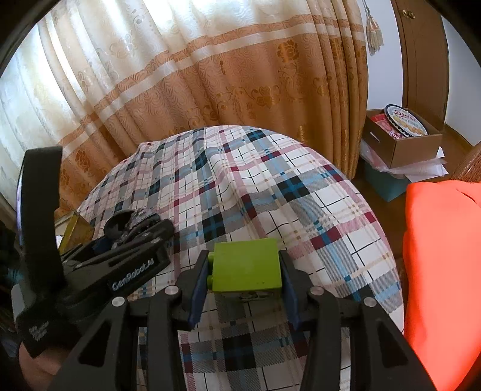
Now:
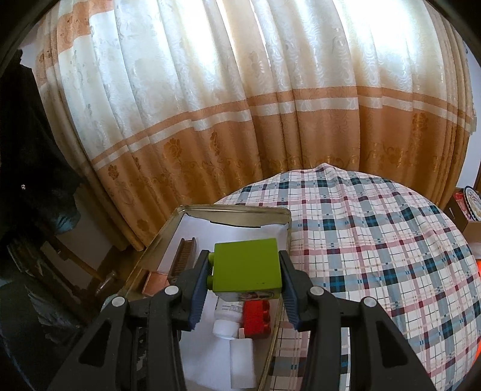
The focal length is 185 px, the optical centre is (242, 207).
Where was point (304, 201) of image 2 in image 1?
[109, 192]
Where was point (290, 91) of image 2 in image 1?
[114, 89]
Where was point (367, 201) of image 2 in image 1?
[158, 165]
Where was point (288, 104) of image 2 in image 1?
[116, 102]
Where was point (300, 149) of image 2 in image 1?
[143, 135]
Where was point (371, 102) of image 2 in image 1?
[197, 55]
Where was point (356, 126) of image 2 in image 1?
[181, 88]
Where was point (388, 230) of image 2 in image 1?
[166, 191]
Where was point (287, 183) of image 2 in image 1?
[108, 178]
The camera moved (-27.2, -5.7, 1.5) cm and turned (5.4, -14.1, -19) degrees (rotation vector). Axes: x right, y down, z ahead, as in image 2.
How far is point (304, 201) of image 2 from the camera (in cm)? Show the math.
In image 1: (109, 192)
Lens distortion: too large to triangulate
Estimated depth ≈ 32.6 cm
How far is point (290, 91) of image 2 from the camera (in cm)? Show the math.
In image 1: (114, 89)
Lens distortion: too large to triangulate
Estimated depth ≈ 42.4 cm
